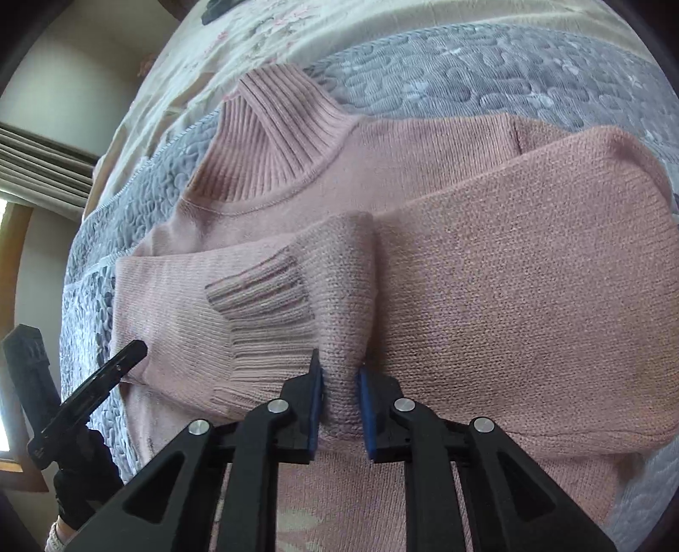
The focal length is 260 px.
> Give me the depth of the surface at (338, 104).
0.170 m or so.
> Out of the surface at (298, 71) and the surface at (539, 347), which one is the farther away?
The surface at (298, 71), by depth.
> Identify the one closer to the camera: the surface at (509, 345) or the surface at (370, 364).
It looks like the surface at (509, 345) is nearer.
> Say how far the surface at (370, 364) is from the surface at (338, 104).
That's roughly 0.190 m.
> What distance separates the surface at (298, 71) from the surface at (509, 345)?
Looks like 0.280 m.
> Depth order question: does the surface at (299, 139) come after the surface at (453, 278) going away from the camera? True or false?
true
